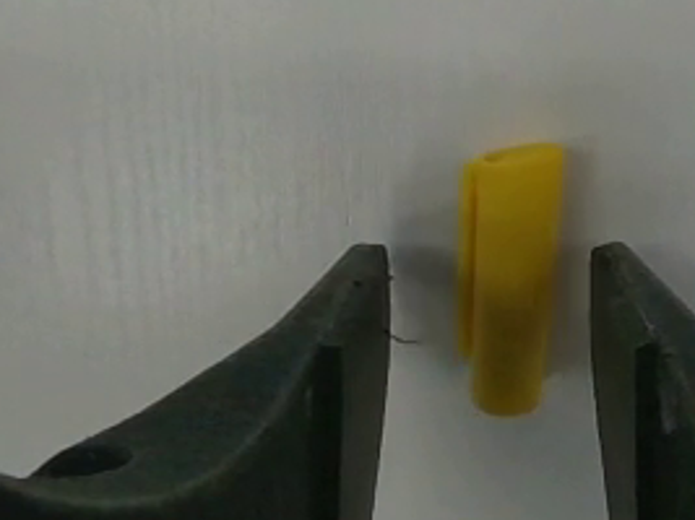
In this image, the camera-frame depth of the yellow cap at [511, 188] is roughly 0.14 m.
